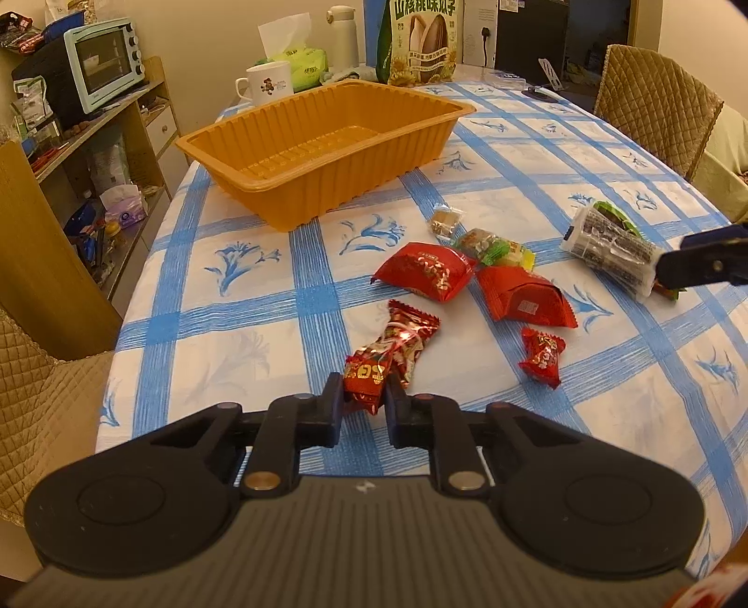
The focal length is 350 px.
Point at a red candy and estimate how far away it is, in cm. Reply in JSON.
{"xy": [432, 271], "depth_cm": 21.3}
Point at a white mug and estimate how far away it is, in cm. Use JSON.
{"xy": [269, 81], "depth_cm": 52.0}
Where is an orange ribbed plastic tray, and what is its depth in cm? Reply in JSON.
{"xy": [276, 163], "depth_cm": 39.3}
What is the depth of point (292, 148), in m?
0.417
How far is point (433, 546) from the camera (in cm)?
4.3
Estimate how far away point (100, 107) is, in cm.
75.3
